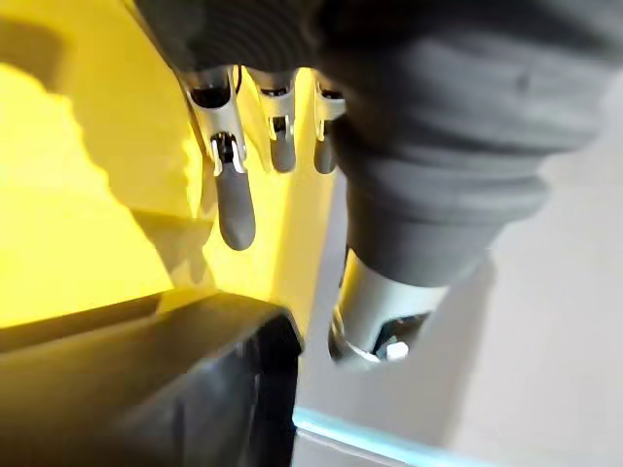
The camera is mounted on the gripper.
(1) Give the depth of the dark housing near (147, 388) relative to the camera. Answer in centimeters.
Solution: 8.0cm
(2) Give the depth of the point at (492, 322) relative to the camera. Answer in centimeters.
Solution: 54.5cm
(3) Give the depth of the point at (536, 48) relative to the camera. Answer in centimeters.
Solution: 3.9cm
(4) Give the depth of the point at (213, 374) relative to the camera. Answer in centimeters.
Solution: 10.7cm
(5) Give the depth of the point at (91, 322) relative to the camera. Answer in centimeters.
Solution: 7.3cm
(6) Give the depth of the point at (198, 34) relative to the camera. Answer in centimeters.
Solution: 6.1cm
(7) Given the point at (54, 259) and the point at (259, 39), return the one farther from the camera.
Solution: The point at (54, 259)
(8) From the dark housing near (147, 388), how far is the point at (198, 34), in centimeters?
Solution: 8.8cm
